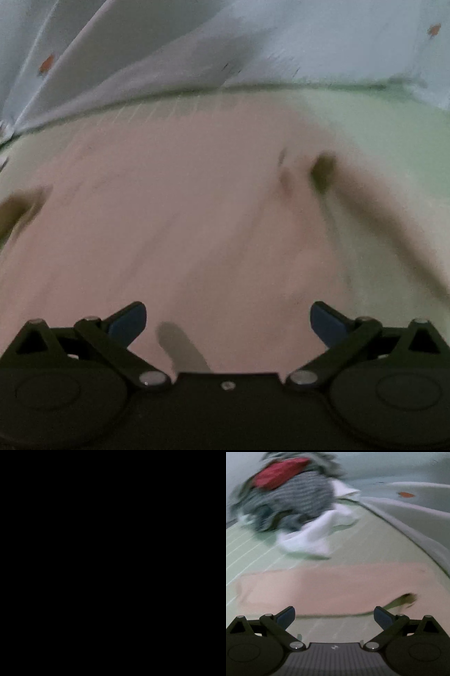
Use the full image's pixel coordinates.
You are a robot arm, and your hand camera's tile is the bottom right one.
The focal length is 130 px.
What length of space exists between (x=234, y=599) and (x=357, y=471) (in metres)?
0.596

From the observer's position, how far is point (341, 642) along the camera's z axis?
0.189 m

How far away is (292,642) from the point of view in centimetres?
5.7

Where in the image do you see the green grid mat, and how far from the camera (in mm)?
(231, 558), 227 mm

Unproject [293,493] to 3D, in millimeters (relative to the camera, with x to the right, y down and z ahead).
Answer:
(-106, -179, 270)

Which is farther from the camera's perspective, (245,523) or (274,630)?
(245,523)

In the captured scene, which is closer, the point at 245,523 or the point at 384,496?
the point at 245,523

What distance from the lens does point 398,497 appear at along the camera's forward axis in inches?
16.92

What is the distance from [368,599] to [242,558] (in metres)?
0.298

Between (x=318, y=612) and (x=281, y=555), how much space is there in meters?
0.151

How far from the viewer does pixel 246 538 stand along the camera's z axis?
27.6 centimetres

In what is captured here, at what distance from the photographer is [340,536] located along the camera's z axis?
1.168 ft

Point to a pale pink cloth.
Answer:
(334,586)

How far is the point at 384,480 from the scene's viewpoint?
42.0 cm

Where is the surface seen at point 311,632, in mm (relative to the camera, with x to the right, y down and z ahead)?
(-44, 112, 189)

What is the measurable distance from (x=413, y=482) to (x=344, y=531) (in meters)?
0.338

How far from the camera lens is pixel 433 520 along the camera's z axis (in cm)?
36.2

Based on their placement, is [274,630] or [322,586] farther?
[322,586]

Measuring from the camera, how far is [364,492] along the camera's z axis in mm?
501
